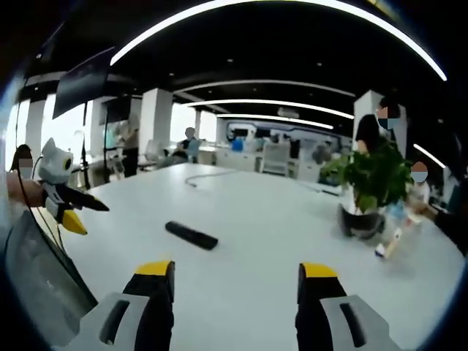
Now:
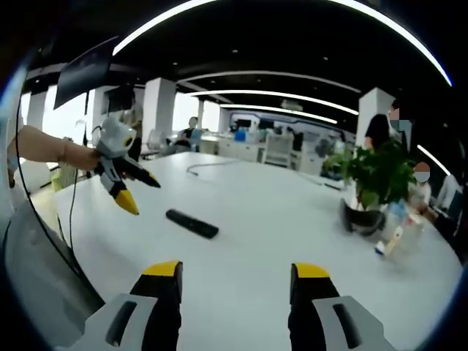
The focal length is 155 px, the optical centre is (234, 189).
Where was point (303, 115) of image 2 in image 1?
[300, 122]
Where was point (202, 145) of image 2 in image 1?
[200, 155]
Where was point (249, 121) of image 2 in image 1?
[246, 130]
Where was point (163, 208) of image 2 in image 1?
[162, 220]
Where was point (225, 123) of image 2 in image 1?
[222, 133]
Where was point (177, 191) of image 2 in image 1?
[175, 203]
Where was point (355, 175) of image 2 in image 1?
[352, 179]
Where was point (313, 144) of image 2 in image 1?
[310, 151]
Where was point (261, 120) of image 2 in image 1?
[258, 129]
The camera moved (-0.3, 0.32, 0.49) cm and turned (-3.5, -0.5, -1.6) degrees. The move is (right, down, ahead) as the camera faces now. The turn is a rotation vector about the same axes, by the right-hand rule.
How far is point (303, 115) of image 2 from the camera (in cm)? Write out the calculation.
In image 1: (300, 122)
Lens distortion: too large to triangulate
Depth by eye ≈ 483.0 cm
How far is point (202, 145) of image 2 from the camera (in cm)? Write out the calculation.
In image 1: (200, 155)
Lens distortion: small
Without the rotation = (200, 155) rotated by (3.5, 0.5, 1.6) degrees = (202, 144)
Disparity in y = 144 − 145 = -1 px, too small to triangulate
Depth by eye ≈ 321.9 cm
